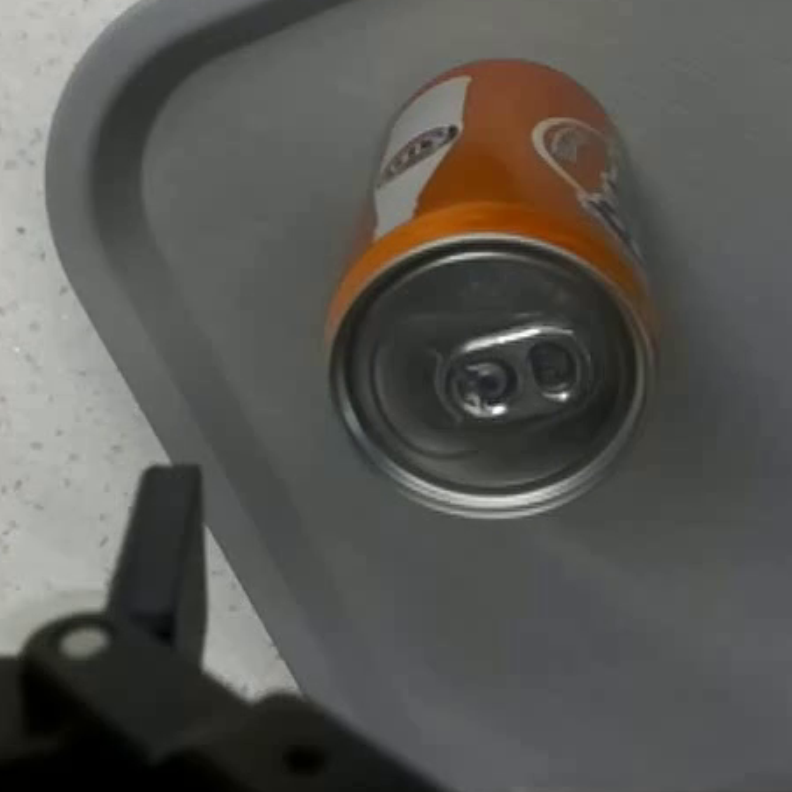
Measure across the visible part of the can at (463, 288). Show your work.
True size ≈ 5.0 cm
Opposite edges: (337, 288), (647, 288)
Size in the image = 647 − 337 = 310 px
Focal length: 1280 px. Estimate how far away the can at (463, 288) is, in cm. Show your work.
Distance = focal length × true size ÷ size in the image = 1280 × 5.0 ÷ 310 = 20.6 cm
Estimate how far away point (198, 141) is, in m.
0.310
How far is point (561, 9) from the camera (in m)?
0.283
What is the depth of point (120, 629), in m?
0.115
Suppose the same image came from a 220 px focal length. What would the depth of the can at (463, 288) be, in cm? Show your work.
Distance = focal length × true size ÷ size in the image = 220 × 5.0 ÷ 310 = 3.5 cm
